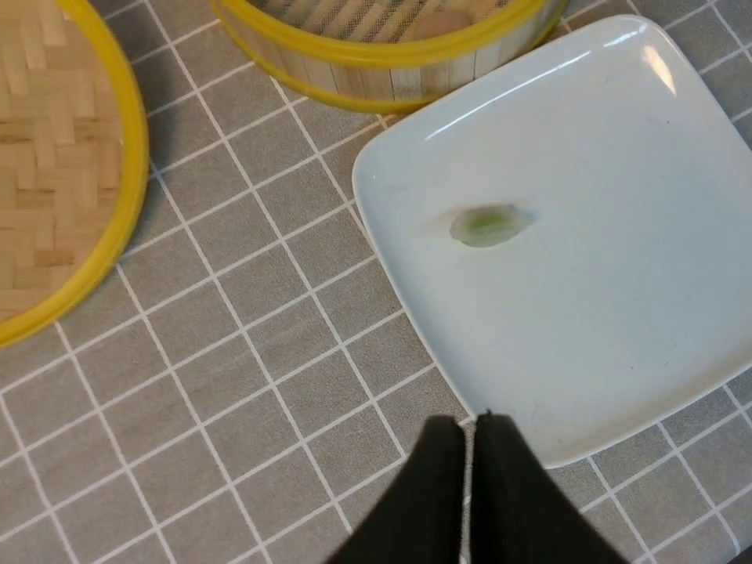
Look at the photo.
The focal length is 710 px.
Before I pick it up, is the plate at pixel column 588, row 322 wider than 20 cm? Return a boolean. true
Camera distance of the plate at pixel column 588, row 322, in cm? That's 43.7 cm.
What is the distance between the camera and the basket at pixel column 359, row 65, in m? 0.408 m or so.
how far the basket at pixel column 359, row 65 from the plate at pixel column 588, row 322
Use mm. Somewhere around 205 mm.
